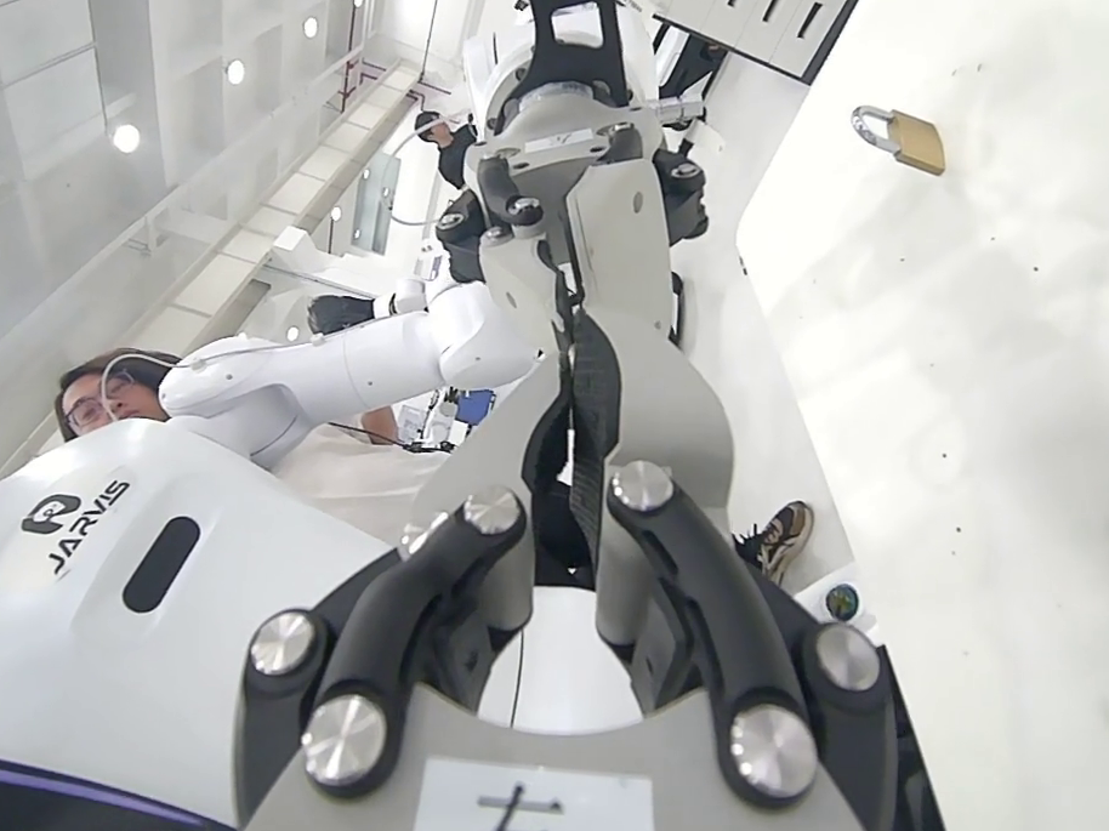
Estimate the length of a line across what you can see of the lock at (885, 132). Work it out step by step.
True span ≈ 6.4 cm
Edge pixels: (851, 119), (944, 154)
Span in the image = √((944 − 851)² + (154 − 119)²) = 99 px
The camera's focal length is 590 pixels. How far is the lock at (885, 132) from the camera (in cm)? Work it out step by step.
Distance from the camera = focal length × true span / span in the image = 590 × 6.4 / 99 = 38.1 cm
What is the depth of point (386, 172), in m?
6.478
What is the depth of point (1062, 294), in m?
0.270
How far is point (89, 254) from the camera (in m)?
4.238
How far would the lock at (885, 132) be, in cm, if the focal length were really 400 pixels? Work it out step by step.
Distance from the camera = focal length × true span / span in the image = 400 × 6.4 / 99 = 25.9 cm
